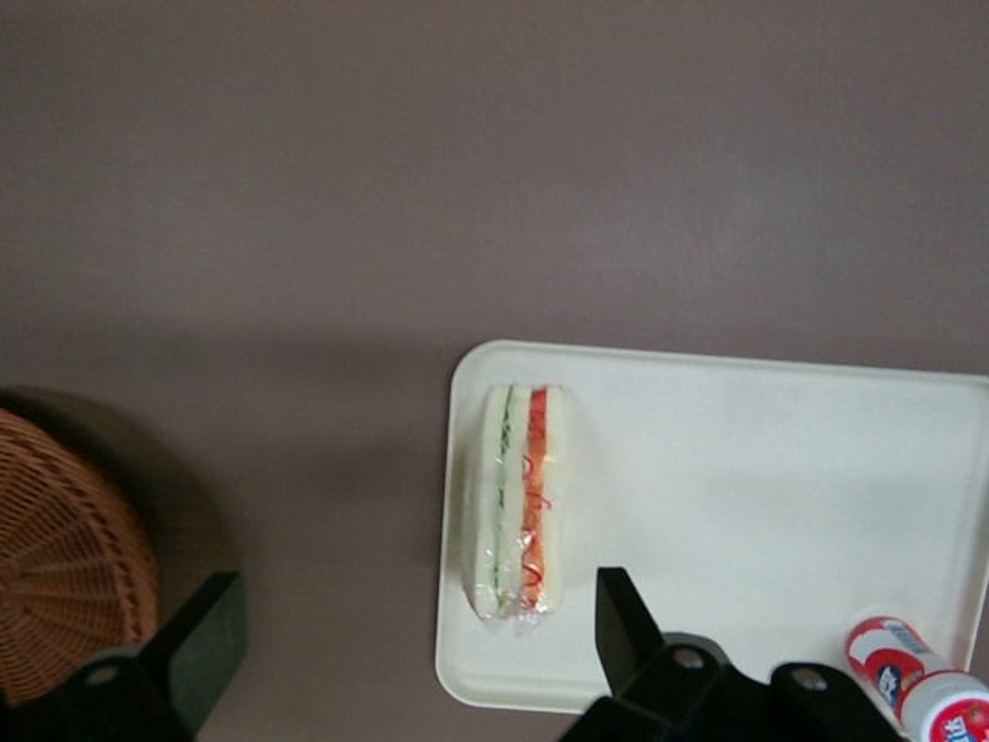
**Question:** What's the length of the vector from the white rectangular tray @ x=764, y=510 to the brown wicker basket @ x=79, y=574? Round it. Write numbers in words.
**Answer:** forty-eight centimetres

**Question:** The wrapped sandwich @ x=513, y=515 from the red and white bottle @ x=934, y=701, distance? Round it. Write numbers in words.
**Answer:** twenty-seven centimetres

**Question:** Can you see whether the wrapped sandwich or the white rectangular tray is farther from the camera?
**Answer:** the white rectangular tray

